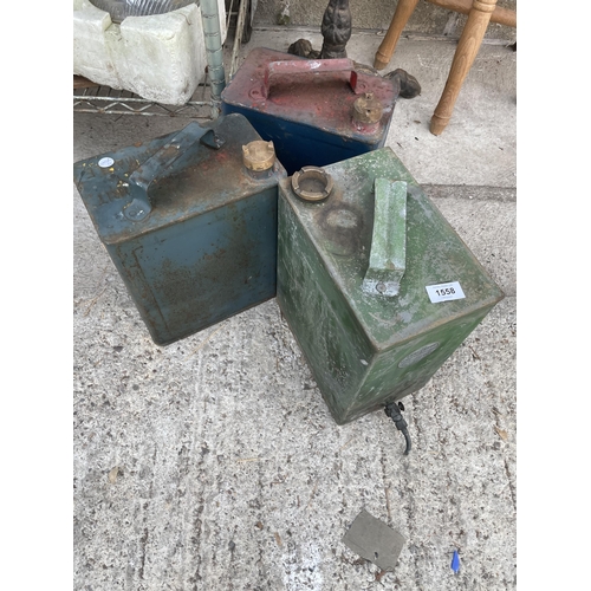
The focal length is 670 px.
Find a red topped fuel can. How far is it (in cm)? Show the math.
Position in the image: (311, 106)
Edges: (223, 90), (389, 123)
Apparent span = sqrt((389 - 223)^2 + (123 - 90)^2) = 169 px
Physical span: about 23.9 cm
Depth = focal length * physical span / apparent span = 670 * 23.9 / 169 = 94.8 cm
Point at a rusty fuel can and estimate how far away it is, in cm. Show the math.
Position in the image: (374, 283)
Edges: (345, 162), (404, 424)
Apparent span = sqrt((404 - 345)^2 + (424 - 162)^2) = 269 px
Physical span: about 32.4 cm
Depth = focal length * physical span / apparent span = 670 * 32.4 / 269 = 80.7 cm
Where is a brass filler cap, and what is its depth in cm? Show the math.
Position in the image: (312, 183)
Edges: (292, 181), (331, 186)
Apparent span = sqrt((331 - 292)^2 + (186 - 181)^2) = 39 px
Physical span: about 4.9 cm
Depth = focal length * physical span / apparent span = 670 * 4.9 / 39 = 84.2 cm
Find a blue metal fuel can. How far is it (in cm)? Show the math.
Position in the image: (189, 221)
Edges: (182, 129), (194, 332)
Apparent span = sqrt((194 - 182)^2 + (332 - 129)^2) = 203 px
Physical span: about 26.6 cm
Depth = focal length * physical span / apparent span = 670 * 26.6 / 203 = 87.8 cm
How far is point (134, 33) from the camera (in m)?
0.990
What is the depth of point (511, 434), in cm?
100.7
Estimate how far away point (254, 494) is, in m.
0.938
